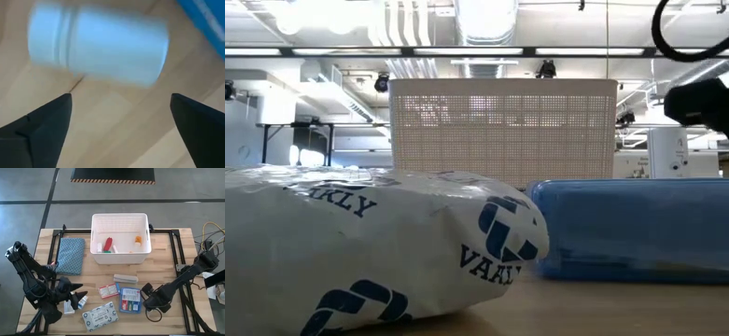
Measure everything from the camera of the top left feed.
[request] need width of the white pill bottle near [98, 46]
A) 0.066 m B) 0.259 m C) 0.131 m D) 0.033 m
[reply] A)
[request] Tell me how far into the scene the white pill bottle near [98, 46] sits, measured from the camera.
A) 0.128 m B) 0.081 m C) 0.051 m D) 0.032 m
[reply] B)
